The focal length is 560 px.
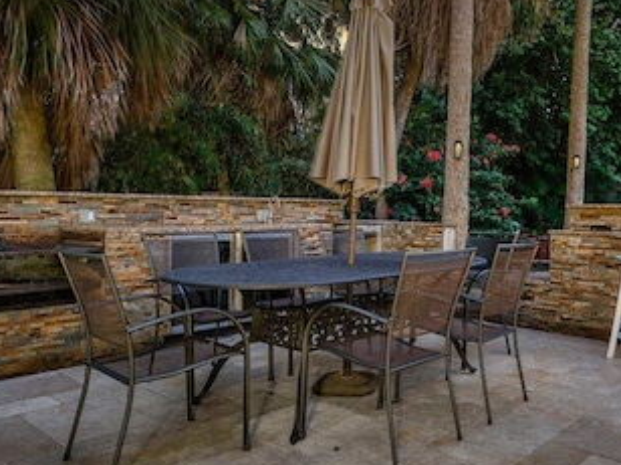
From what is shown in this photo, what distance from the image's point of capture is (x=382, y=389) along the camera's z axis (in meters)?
3.61

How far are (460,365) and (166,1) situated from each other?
3972 mm

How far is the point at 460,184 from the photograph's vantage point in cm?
576

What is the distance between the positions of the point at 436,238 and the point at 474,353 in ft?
5.44

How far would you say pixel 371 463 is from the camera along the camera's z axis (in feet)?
8.75

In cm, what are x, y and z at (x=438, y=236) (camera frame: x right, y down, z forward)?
(140, 4, 589)

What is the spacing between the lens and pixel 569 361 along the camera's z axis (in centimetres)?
412

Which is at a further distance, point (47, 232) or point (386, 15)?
point (47, 232)

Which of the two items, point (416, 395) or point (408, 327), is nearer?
point (408, 327)

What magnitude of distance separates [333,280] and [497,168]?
24.3 ft

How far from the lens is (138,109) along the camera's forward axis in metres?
5.68

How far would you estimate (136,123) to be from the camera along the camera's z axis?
243 inches

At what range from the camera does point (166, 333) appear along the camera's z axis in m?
4.65

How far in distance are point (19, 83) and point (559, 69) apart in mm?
8816

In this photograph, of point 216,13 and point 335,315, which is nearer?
point 335,315

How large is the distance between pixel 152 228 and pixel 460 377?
2823 millimetres

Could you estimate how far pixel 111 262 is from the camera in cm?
476

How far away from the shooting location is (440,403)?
3.38 m

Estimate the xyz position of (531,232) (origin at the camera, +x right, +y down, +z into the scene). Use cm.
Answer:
(418, 1, 997)

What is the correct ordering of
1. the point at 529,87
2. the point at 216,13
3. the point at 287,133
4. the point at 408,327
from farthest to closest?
the point at 529,87 → the point at 287,133 → the point at 216,13 → the point at 408,327

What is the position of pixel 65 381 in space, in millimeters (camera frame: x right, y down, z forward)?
(-1551, 976, 4290)

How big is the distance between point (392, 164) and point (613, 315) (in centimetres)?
250

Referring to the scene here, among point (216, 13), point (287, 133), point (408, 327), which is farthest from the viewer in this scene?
point (287, 133)
